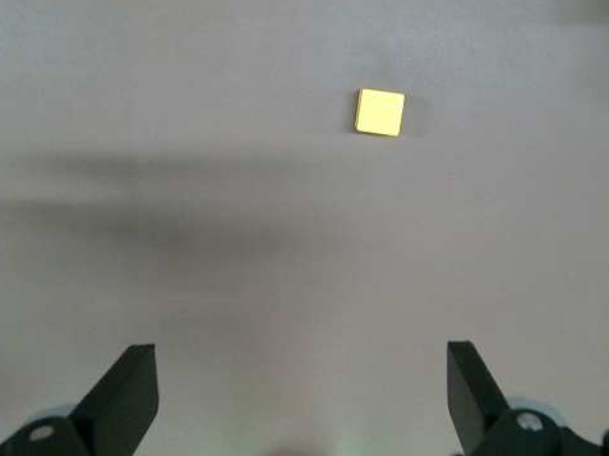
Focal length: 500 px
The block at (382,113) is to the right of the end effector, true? Yes
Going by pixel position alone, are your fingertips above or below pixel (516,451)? The fingertips appear above pixel (516,451) in the image.
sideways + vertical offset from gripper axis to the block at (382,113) Move 70mm right and 80mm up.
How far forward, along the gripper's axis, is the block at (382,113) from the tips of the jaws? Around 429mm forward.
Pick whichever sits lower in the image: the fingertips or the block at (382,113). The fingertips are lower in the image.
